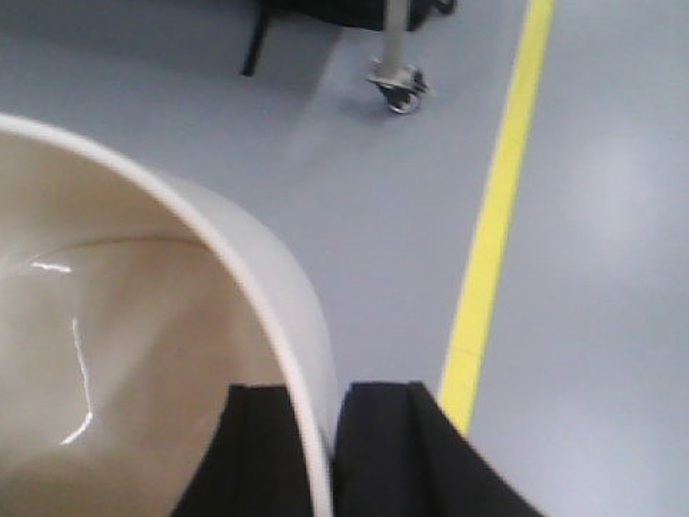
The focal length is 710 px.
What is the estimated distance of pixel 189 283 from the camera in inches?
8.14

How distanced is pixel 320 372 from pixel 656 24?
2.034m

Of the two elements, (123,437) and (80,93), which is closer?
(123,437)

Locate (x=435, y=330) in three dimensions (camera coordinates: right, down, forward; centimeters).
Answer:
(16.1, 12.8, 126.3)

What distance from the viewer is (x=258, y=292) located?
117 millimetres

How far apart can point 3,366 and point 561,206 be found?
130.7 centimetres

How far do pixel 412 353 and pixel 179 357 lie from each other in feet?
3.589

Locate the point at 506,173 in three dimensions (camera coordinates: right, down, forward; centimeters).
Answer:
(34.4, -18.1, 150.8)

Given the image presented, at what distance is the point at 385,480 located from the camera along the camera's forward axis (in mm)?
95

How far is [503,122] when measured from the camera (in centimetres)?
159.4

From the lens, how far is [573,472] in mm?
1195

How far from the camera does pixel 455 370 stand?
1261 mm

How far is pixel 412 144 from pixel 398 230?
0.751ft

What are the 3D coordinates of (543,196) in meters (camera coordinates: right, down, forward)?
(0.398, -0.125, 1.425)

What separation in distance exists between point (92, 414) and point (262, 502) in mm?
139

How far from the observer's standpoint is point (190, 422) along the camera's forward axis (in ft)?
0.673

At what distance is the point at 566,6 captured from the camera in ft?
6.155

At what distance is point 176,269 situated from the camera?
0.205m

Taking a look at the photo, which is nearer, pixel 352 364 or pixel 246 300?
pixel 246 300

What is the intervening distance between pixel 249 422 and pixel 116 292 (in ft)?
0.397

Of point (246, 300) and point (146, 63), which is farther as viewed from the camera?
point (146, 63)
